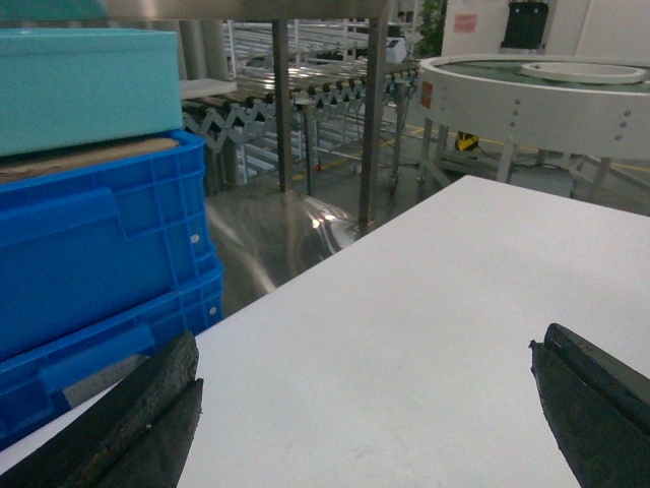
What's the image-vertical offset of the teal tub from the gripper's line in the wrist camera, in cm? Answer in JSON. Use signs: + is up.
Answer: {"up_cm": 0.7}
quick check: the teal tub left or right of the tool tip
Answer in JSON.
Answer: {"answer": "left"}
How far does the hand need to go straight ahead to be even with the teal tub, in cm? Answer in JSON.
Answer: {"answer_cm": 35.5}
